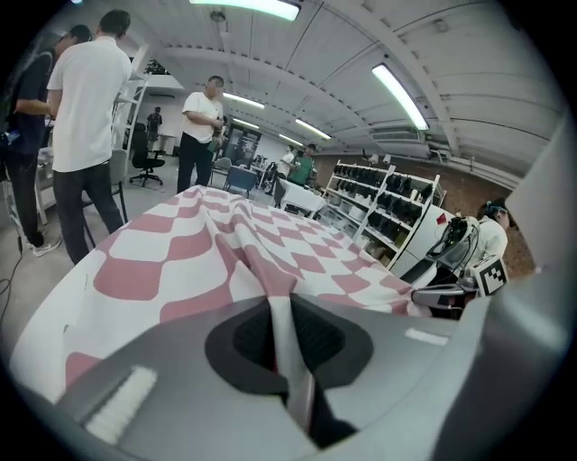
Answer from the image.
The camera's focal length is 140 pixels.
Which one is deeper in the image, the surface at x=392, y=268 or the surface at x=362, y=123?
surface at x=362, y=123

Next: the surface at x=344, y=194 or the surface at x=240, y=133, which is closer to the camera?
surface at x=344, y=194

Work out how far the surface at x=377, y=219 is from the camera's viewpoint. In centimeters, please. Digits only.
248

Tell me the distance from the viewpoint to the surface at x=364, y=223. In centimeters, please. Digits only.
272

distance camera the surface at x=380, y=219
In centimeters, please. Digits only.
243

